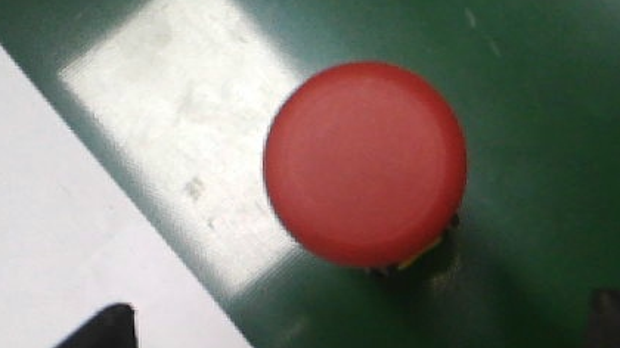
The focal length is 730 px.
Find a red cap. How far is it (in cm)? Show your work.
Pixel: (363, 165)
Endpoints: (340, 264), (390, 65)
Size in pixels = sqrt((390 - 340)^2 + (264 - 65)^2) = 205 px
True size: about 2.9 cm
Distance from the camera = focal length * true size / size in pixels = 730 * 2.9 / 205 = 10.3 cm
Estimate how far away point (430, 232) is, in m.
0.10
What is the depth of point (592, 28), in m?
0.21
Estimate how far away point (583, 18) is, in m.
0.21
